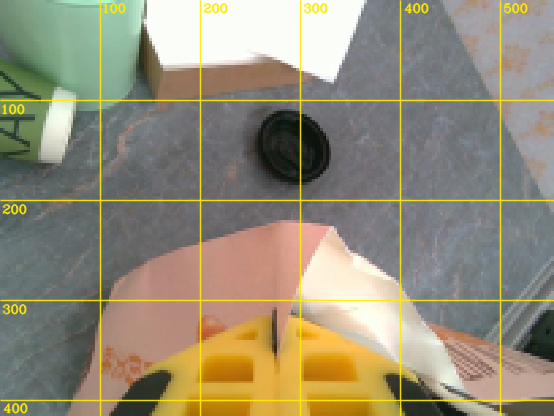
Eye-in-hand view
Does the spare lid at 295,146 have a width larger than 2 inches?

Yes.

